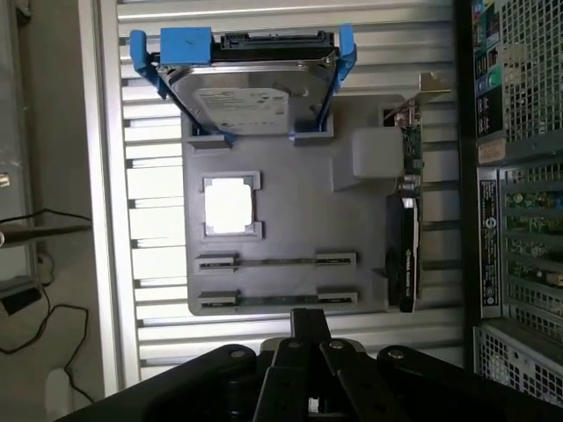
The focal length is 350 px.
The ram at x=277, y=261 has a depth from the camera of 33 centimeters.
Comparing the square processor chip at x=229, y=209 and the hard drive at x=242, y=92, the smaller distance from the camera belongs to the hard drive.
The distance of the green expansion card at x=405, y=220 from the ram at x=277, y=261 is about 13 centimeters.
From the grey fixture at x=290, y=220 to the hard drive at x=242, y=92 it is 14 centimeters.
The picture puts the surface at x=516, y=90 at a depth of 27 centimeters.
